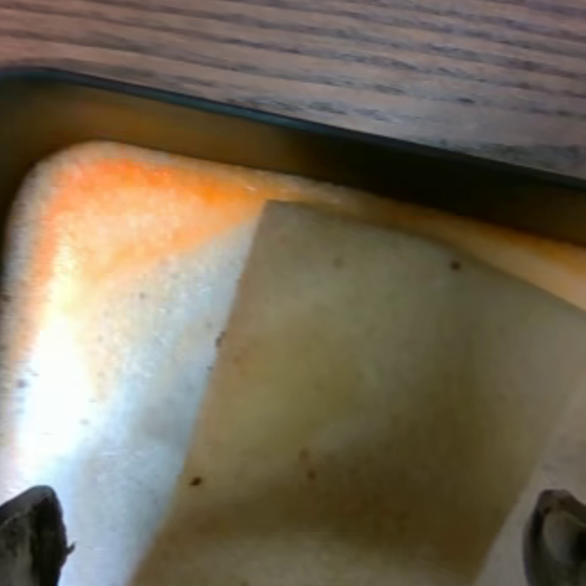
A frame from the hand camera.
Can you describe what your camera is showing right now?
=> A brownish, flat piece with a few dark specks lies over a pale, orange-stained surface inside a dark-rimmed tray, with two dark gripper tips at the bottom corners.
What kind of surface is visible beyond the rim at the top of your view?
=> It is a brown surface with a streaky wood grain.
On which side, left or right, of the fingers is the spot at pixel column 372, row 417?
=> Right.
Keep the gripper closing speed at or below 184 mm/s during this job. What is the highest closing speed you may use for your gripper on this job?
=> The highest closing speed I may use is 184 mm/s.
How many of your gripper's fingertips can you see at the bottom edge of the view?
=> Two fingertips
